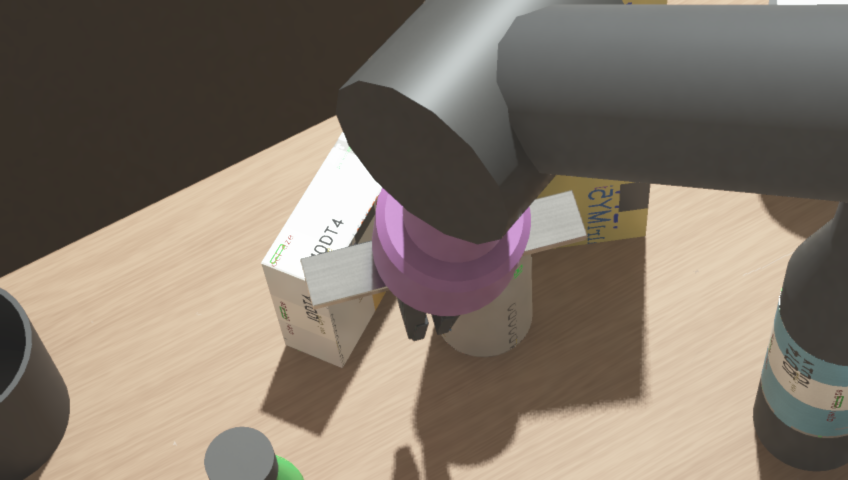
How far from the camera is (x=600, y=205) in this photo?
2.818 ft

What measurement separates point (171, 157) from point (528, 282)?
1.949ft

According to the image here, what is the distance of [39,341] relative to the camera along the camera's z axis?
815 mm

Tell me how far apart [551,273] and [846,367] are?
21.1 cm

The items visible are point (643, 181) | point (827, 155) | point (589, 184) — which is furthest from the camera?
point (589, 184)

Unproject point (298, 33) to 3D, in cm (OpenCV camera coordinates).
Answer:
(-10.4, -17.1, 130.4)

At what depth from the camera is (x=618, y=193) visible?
851 mm

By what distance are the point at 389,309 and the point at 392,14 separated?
52.4 centimetres

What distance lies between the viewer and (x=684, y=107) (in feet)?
1.394

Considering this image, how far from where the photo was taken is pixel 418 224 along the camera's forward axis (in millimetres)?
599

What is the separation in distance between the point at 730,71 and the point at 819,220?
496mm

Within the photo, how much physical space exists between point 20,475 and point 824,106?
0.561 meters

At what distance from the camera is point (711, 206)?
0.899 metres

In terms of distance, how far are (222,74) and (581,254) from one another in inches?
19.69

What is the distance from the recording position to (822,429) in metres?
0.768

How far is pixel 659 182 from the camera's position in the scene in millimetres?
452

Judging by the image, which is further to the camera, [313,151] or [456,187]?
[313,151]

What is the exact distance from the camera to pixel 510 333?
83.9 centimetres

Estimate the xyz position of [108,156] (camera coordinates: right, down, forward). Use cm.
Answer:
(-26.0, -6.9, 129.8)

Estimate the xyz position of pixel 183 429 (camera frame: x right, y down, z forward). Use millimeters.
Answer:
(-129, 102, 846)

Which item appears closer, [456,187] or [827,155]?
[827,155]

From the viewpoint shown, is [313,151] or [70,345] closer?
[70,345]

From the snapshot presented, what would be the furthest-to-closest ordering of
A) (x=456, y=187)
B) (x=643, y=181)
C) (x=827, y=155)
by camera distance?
(x=456, y=187) → (x=643, y=181) → (x=827, y=155)
